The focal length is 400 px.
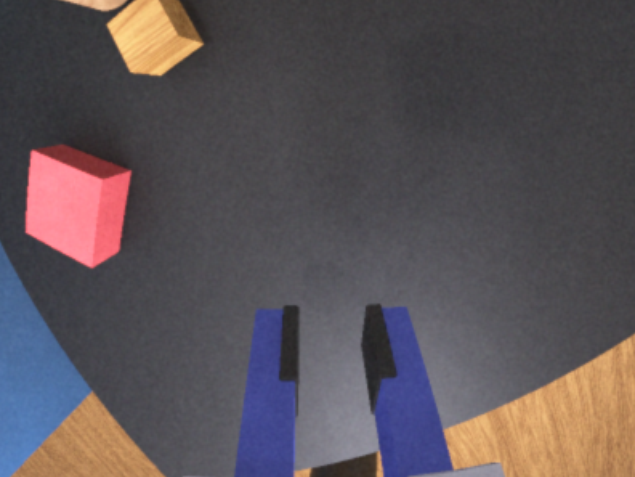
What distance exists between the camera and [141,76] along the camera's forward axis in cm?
15.3

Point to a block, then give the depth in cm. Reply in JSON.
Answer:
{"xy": [76, 203], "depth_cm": 15.2}

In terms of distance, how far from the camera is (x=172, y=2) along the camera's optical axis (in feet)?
0.435

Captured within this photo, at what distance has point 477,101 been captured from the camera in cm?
14.1

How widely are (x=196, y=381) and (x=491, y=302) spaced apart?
15.2 cm

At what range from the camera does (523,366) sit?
175mm

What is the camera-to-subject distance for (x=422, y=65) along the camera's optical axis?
0.457 ft

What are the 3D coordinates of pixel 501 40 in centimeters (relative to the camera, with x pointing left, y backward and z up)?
(-7.2, -13.2, 7.3)

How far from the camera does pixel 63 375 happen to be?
1.707 ft

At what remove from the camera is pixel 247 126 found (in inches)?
6.11

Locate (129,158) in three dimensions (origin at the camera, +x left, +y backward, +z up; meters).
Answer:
(0.085, -0.166, 0.035)

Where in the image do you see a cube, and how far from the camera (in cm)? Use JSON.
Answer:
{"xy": [154, 32], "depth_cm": 12.4}

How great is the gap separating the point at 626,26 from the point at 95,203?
0.785ft

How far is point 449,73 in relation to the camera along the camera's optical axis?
139 millimetres
